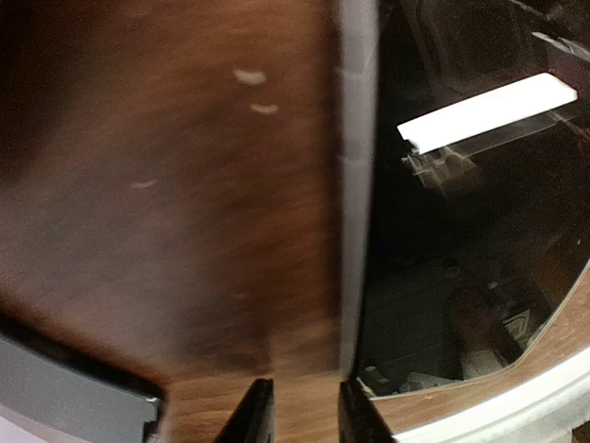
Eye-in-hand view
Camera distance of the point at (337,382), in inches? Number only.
4.1
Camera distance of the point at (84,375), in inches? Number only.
3.6
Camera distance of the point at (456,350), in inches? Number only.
3.8
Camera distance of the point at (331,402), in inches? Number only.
4.6
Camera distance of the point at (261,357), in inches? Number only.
3.6
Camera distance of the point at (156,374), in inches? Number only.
3.9
